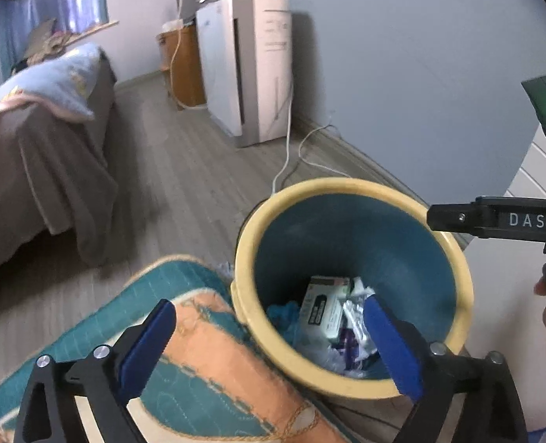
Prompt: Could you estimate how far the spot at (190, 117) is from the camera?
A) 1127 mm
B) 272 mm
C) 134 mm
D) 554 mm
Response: A

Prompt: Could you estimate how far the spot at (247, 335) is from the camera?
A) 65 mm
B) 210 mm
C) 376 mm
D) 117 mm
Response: B

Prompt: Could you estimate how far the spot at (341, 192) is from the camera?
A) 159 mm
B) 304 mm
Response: B

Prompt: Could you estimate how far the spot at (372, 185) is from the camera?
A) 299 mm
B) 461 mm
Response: A

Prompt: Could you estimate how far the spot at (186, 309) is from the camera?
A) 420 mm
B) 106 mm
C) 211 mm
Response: C

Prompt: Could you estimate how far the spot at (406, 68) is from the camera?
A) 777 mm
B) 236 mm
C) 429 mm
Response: C

